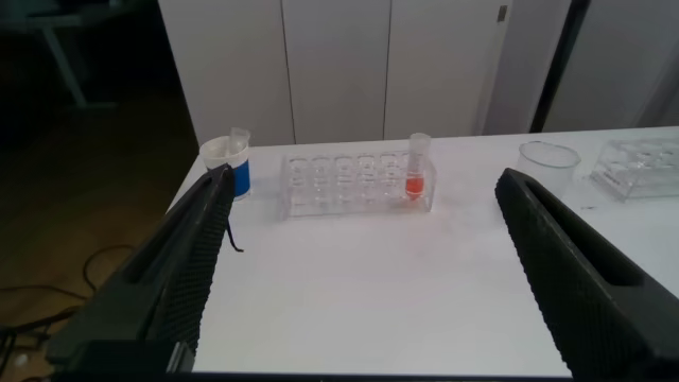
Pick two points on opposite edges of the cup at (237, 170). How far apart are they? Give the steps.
True span ≈ 10.4 cm
Opposite edges: (220, 137), (249, 191)
Span in the image = √((249 − 220)² + (191 − 137)²) = 61 px
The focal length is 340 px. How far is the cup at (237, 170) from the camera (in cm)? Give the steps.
Depth = focal length × true span / span in the image = 340 × 10.4 / 61 = 58.0 cm
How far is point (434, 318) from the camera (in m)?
0.40
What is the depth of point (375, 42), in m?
1.29
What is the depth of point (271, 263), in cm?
47.3
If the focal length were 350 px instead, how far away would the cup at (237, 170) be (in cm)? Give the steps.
Depth = focal length × true span / span in the image = 350 × 10.4 / 61 = 59.7 cm
